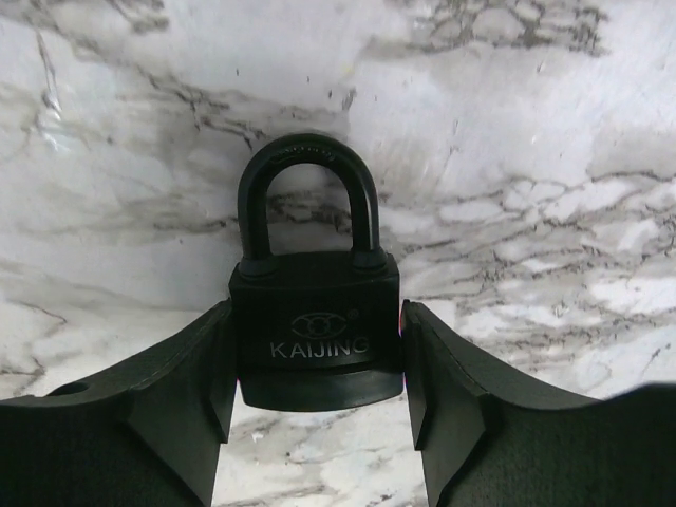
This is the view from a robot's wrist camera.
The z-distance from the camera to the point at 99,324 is six inches.
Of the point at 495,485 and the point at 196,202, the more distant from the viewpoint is the point at 196,202.
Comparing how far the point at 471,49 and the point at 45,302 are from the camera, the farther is the point at 45,302.
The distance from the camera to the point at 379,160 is five inches.
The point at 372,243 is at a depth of five inches.
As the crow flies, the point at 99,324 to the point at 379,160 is four inches.
